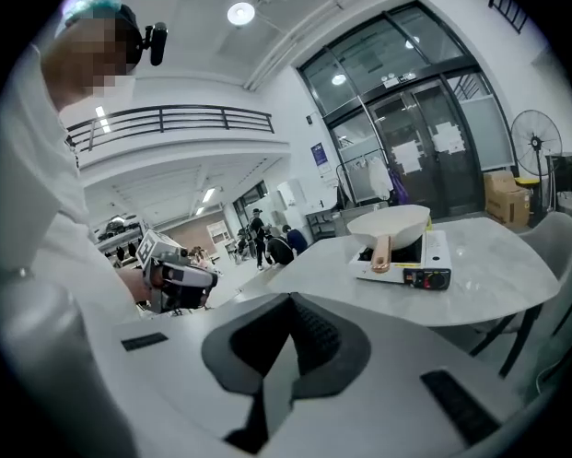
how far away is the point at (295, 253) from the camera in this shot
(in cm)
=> 288.3 centimetres
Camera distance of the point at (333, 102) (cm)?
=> 238.8 centimetres
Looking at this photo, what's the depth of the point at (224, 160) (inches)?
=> 97.6 inches
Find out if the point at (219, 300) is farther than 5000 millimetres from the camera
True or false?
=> False
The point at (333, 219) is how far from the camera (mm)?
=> 2604 millimetres
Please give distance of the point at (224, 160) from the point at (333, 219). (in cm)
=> 246.3 centimetres
